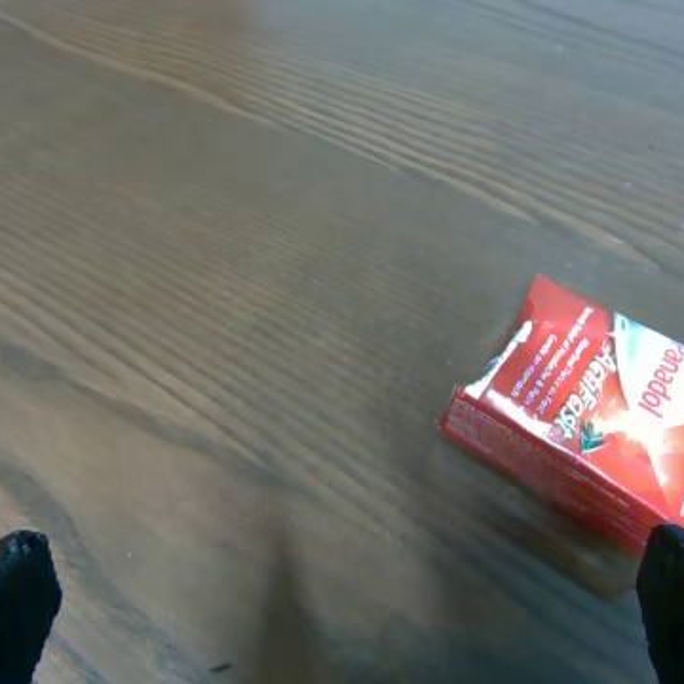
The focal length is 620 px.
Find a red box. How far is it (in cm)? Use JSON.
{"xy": [597, 411], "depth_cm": 20.3}
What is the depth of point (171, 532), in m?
0.21
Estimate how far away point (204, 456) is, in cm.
23.0
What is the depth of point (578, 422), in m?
0.20
